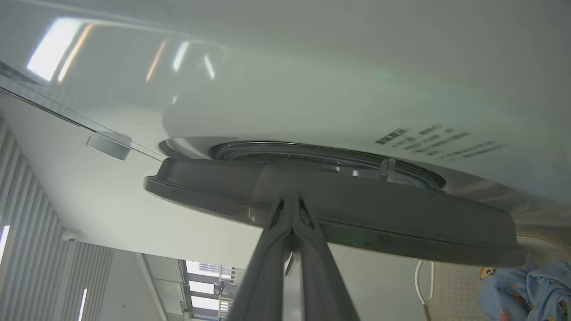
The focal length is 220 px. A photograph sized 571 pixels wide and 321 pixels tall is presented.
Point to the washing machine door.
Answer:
(401, 223)

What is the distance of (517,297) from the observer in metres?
0.361
